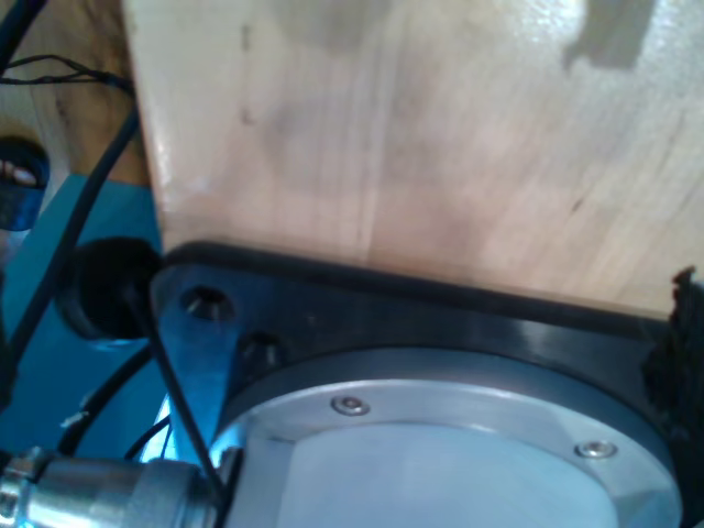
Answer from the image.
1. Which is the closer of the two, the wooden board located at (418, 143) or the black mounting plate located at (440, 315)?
The wooden board, I think.
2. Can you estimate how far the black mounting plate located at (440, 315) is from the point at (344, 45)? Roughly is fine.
~2 inches
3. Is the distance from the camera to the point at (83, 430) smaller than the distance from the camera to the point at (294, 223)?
Nope.
